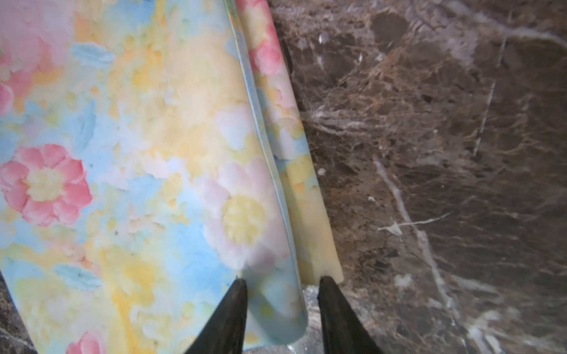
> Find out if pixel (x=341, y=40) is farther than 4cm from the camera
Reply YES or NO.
YES
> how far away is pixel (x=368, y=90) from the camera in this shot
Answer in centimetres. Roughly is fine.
10cm
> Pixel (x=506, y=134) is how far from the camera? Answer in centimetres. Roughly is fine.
9cm
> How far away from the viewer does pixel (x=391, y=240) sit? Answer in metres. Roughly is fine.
0.10m
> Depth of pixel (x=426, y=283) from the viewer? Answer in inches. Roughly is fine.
4in
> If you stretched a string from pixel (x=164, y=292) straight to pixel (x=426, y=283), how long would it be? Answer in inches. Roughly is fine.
5in
